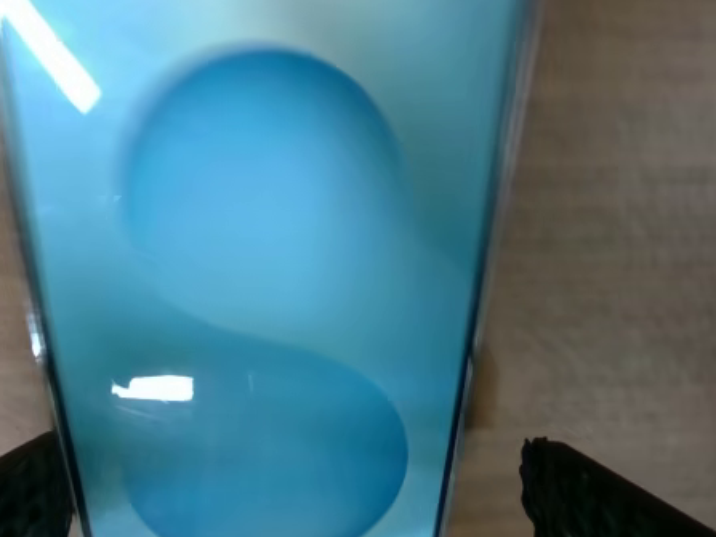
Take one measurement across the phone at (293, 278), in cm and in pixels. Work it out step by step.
Real size ≈ 7.6 cm
Edge pixels: (31, 278), (482, 278)
Apparent size = 482 - 31 = 451 px
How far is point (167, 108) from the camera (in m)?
0.07
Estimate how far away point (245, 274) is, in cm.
8.5
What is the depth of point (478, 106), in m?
0.08
